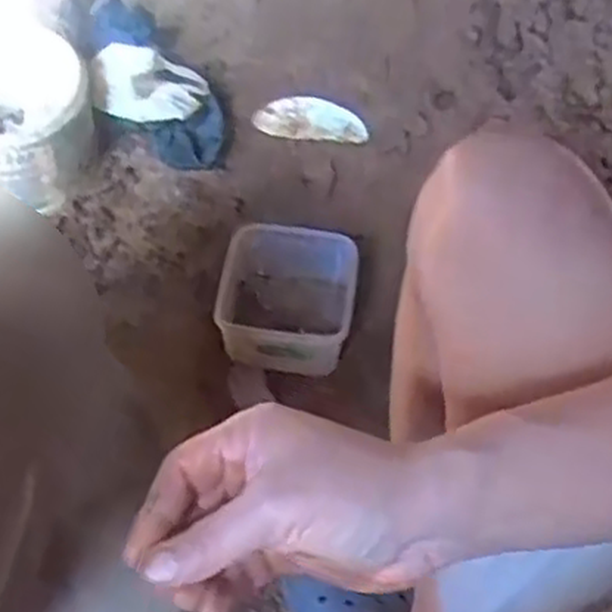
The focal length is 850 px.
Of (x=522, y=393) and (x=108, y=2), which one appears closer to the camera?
(x=522, y=393)

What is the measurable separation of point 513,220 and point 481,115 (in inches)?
20.90

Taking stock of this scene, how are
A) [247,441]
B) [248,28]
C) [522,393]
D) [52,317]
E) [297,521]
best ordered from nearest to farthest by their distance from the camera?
[297,521], [247,441], [522,393], [52,317], [248,28]

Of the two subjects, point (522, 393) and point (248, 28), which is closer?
point (522, 393)

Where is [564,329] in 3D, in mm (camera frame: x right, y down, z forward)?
(157, 14, 522)

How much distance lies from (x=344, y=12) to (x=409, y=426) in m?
0.684

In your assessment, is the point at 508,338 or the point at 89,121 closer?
the point at 508,338

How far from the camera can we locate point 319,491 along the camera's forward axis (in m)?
0.353

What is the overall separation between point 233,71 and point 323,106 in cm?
12.2

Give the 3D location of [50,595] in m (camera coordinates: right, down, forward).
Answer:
(-0.150, 0.170, 0.501)

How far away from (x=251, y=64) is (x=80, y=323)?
393mm

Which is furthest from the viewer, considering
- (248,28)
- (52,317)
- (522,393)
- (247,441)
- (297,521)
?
(248,28)

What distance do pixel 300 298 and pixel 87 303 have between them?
22.9 cm

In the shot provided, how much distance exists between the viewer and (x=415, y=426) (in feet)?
1.885

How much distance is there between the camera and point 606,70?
3.006 feet

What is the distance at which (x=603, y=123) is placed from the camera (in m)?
0.909

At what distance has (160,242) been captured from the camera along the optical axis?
0.947 meters

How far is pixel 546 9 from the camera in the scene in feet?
3.206

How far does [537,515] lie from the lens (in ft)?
1.240

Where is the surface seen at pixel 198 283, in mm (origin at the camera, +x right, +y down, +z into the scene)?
(-118, -24, 934)

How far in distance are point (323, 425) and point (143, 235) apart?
0.614 meters

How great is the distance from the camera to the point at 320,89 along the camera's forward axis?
106.3 centimetres

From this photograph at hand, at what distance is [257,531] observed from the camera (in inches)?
13.92
